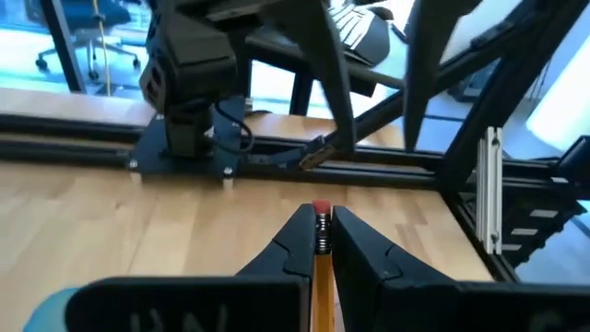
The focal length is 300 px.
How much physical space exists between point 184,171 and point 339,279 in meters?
0.295

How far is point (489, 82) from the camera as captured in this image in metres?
0.342

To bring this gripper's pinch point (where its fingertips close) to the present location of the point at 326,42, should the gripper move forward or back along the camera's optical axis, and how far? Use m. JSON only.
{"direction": "forward", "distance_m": 0.029}

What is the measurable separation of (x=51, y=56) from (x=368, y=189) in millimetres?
2851

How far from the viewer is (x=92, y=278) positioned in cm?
25.7

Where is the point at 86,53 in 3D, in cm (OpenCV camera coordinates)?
(-153.2, -83.4, 213.7)

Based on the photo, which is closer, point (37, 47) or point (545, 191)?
point (545, 191)

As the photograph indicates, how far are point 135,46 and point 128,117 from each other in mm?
2670

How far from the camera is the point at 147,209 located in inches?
12.71

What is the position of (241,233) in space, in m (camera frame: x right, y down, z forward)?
(-0.060, 0.069, 0.319)

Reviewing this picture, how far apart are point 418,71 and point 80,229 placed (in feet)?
1.077

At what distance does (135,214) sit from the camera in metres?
0.316

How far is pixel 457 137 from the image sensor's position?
390 mm

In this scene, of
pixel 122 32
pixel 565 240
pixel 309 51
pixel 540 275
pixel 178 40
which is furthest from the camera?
pixel 122 32

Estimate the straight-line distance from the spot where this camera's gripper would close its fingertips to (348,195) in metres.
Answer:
0.292

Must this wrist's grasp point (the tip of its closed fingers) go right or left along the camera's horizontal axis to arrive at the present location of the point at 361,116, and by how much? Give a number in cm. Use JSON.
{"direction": "right", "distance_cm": 6.6}

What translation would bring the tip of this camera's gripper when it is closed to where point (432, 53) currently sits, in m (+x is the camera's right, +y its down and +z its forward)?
(0.050, -0.070, 0.022)

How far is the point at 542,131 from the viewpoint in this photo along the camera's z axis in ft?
9.312

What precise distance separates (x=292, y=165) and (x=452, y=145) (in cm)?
21.8

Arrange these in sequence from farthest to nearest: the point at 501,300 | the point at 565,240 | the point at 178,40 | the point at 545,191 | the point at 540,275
the point at 565,240, the point at 540,275, the point at 545,191, the point at 178,40, the point at 501,300

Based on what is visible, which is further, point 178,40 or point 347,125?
point 178,40

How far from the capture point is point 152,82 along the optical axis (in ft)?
0.980

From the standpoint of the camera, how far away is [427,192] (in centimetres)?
42.9

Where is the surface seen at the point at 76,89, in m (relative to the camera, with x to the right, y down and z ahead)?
(-1.351, -0.485, 1.807)

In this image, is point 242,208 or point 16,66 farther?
point 16,66

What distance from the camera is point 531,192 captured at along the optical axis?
447mm

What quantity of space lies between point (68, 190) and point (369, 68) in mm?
532
